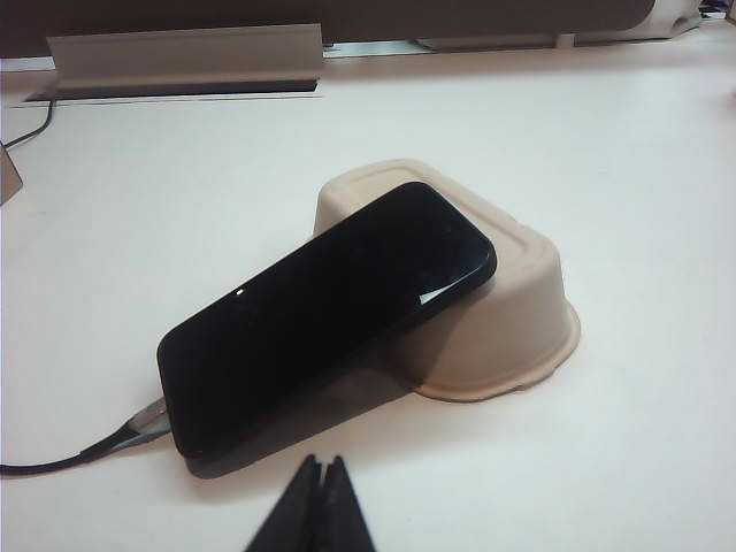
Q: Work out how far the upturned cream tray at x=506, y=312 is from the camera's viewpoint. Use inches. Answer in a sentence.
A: From the lens, the upturned cream tray at x=506, y=312 is about 9.4 inches away.
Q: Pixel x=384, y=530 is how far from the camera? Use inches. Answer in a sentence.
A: Looking through the camera, pixel x=384, y=530 is about 8.1 inches away.
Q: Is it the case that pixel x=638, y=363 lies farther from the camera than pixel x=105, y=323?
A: no
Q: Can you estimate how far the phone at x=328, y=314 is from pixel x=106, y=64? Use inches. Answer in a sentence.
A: The 3D distance between pixel x=106, y=64 and the phone at x=328, y=314 comes to 25.6 inches.
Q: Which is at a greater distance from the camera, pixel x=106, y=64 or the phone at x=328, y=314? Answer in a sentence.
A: Ranking pixel x=106, y=64 and the phone at x=328, y=314 by depth, the farther comes out as pixel x=106, y=64.
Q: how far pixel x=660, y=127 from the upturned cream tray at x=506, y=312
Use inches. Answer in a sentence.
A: The straight-line distance between pixel x=660, y=127 and the upturned cream tray at x=506, y=312 is 14.2 inches.
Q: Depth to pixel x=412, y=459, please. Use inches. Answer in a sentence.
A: Measured from the camera, pixel x=412, y=459 is 9.0 inches away.
